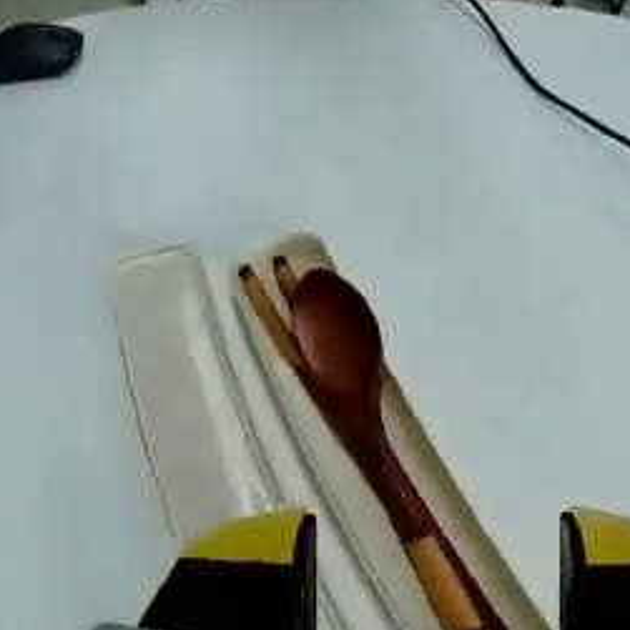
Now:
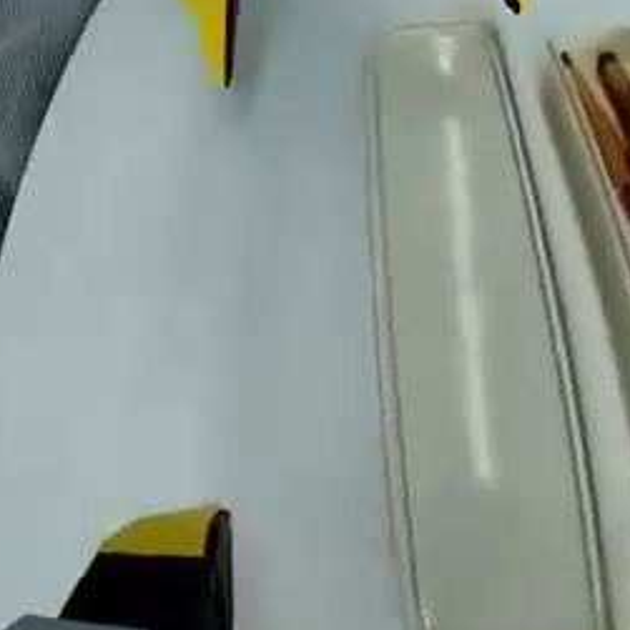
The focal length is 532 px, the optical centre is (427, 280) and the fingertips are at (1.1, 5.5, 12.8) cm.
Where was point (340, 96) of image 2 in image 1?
[87, 319]
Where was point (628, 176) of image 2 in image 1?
[298, 358]
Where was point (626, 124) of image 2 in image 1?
[292, 317]
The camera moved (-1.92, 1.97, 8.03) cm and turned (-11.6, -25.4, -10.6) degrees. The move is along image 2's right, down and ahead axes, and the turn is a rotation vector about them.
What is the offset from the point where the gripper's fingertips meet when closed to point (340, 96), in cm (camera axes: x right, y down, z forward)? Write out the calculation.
In image 1: (87, 319)
Lens distortion: too large to triangulate
Estimated depth ≈ 19.6 cm
Right of the camera ≈ -3.4 cm
Down from the camera ≈ -7.1 cm
From the fingertips = (right, down, depth) - fingertips = (-3.4, -7.1, 19.6) - (1.1, 5.5, 12.8) = (-4.5, -12.6, 6.8) cm
Between the fingers? no
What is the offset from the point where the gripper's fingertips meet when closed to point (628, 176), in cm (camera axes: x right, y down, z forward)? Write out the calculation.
In image 1: (298, 358)
Lens distortion: too large to triangulate
Estimated depth ≈ 16.5 cm
Right of the camera ≈ 6.6 cm
Down from the camera ≈ -3.4 cm
From the fingertips = (right, down, depth) - fingertips = (6.6, -3.4, 16.5) - (1.1, 5.5, 12.8) = (5.5, -8.9, 3.7) cm
Between the fingers? no
